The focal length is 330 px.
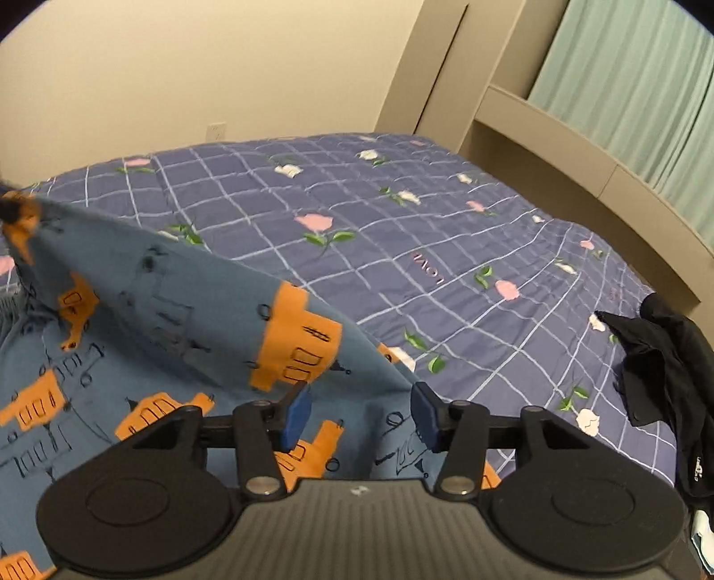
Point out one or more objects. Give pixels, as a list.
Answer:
- cloth [147, 338]

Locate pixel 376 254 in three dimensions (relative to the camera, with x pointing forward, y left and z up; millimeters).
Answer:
(418, -21, 71)

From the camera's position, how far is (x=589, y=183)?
3.537ft

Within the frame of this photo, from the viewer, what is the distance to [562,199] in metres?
1.277

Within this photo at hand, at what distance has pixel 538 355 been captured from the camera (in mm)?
351

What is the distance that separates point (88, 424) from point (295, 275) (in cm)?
25.2

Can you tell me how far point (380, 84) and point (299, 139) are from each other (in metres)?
1.208

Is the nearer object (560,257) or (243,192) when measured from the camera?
(243,192)

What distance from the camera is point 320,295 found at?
1.103ft

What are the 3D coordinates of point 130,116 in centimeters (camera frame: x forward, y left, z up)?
(85.2, 86.0, 72.0)

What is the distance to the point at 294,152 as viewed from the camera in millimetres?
594

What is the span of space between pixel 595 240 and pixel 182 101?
59.03 inches

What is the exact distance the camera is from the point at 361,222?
18.22 inches

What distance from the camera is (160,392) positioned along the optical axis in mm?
170

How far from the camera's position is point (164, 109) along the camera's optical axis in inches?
36.65

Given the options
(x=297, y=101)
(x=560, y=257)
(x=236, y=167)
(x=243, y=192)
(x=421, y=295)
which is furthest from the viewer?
(x=297, y=101)

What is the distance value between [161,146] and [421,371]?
1338mm

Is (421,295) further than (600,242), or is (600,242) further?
(600,242)
